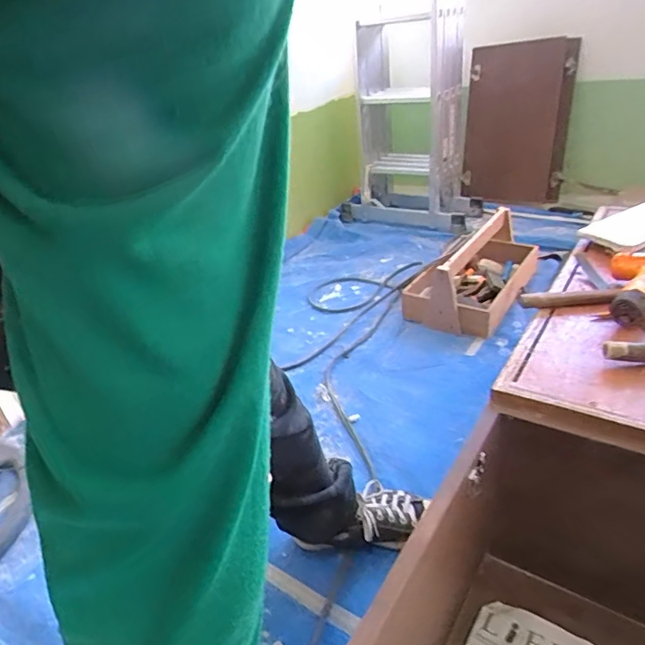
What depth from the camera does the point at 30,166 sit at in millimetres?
147

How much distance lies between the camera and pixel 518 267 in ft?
5.153

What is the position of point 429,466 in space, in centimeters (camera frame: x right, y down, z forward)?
(21.2, 28.7, 102.0)

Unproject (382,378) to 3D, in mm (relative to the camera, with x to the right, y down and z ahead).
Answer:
(151, 141, 1283)

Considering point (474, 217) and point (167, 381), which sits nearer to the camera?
point (167, 381)

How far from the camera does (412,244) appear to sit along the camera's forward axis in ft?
6.352

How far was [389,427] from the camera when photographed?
1144 millimetres

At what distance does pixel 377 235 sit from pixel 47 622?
65.05 inches

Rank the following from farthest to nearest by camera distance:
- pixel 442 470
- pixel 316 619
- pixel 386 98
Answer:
pixel 386 98, pixel 442 470, pixel 316 619

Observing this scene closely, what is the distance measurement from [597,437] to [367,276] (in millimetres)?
1288

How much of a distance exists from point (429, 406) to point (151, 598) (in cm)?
102.1

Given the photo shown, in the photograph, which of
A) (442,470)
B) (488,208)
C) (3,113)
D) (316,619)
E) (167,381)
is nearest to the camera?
(3,113)

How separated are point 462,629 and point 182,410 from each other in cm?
74.1

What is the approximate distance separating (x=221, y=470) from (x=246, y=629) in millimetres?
96

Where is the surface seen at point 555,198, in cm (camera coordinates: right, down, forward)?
(91.9, -48.7, 202.2)

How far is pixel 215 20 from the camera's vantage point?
0.142m

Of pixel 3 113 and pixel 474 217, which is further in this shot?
pixel 474 217

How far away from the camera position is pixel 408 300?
1.519 meters

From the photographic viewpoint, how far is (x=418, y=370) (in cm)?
130.2

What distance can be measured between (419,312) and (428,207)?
2.362 feet

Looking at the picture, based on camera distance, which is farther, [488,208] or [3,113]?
[488,208]

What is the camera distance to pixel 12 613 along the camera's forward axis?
0.869 metres

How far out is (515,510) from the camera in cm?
72.6
